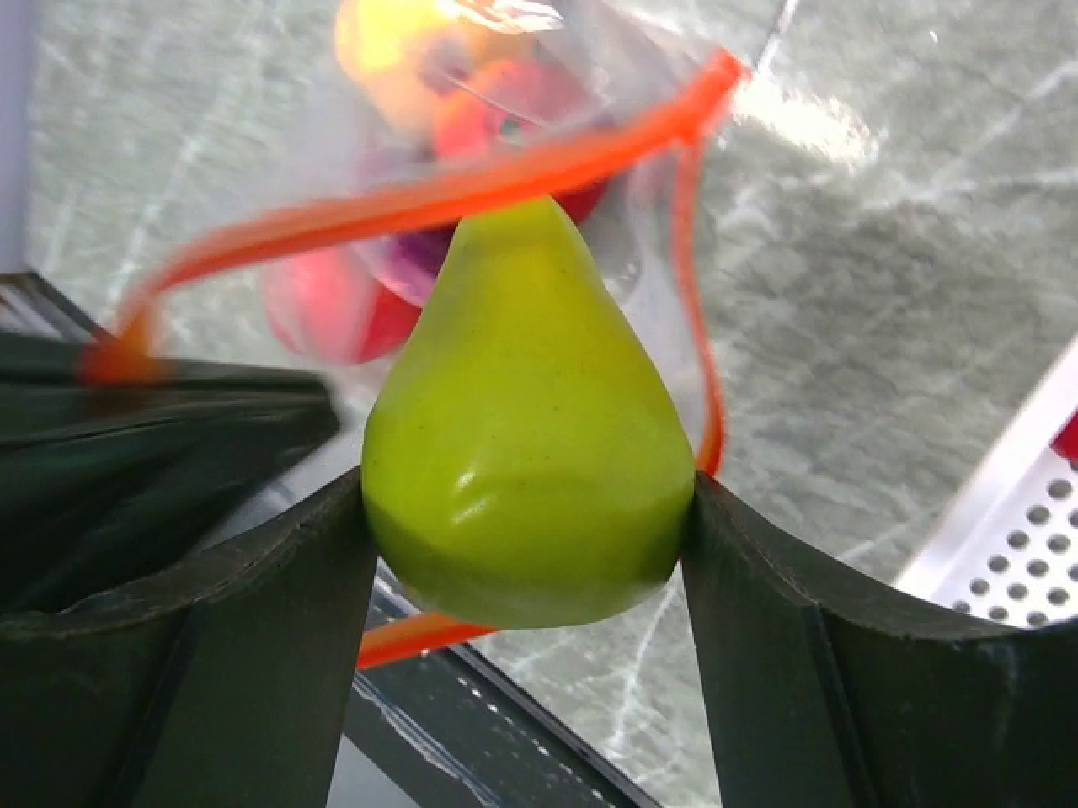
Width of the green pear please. Close to 0.061 m.
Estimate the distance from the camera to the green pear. The camera is 0.113 m from the green pear.
